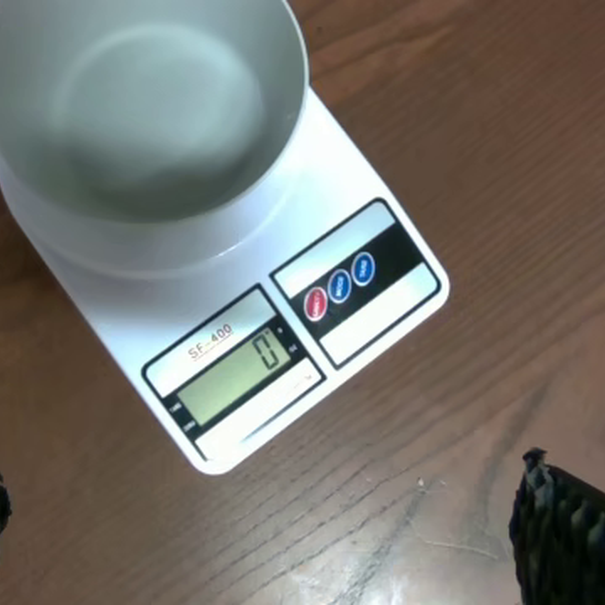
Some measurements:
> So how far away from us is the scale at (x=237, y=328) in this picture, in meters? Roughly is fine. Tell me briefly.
About 0.25 m from the camera.
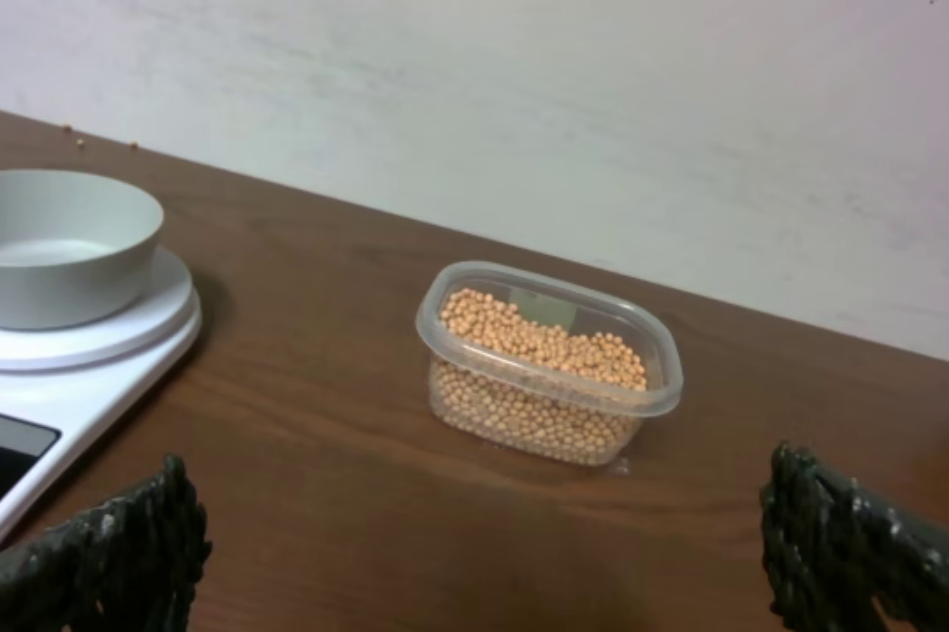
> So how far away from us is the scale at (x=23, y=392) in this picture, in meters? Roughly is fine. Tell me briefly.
About 0.27 m from the camera.
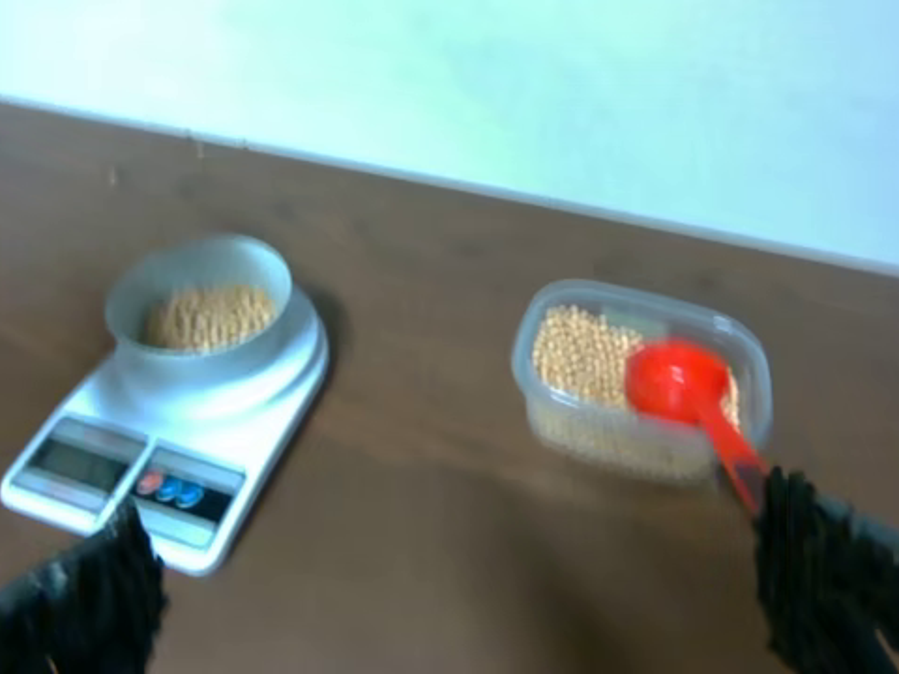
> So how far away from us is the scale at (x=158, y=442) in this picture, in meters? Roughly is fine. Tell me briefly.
About 0.39 m from the camera.
